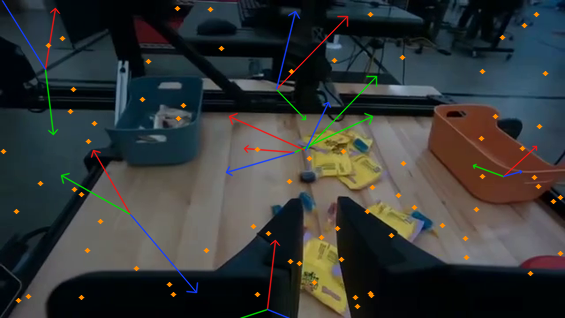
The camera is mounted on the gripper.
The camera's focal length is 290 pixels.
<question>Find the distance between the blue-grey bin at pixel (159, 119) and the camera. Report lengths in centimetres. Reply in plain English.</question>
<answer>55.5 cm.</answer>
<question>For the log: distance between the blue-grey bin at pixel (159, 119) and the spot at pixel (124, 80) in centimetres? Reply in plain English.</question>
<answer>Best guess: 9.9 cm.</answer>
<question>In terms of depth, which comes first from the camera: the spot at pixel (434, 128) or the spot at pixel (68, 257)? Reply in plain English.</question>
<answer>The spot at pixel (68, 257).</answer>
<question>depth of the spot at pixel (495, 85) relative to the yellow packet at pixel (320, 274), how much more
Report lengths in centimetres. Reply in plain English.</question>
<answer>The spot at pixel (495, 85) is 287.3 cm farther back.</answer>
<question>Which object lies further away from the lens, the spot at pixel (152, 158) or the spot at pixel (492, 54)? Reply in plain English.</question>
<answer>The spot at pixel (492, 54) is the farther one.</answer>
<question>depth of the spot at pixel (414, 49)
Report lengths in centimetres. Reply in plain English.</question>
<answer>The depth is 410.3 cm.</answer>
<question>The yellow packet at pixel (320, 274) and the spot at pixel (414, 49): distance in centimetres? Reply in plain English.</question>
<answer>Best guess: 453.2 cm.</answer>
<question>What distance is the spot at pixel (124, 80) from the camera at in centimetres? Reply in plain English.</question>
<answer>Approximately 54.9 cm.</answer>
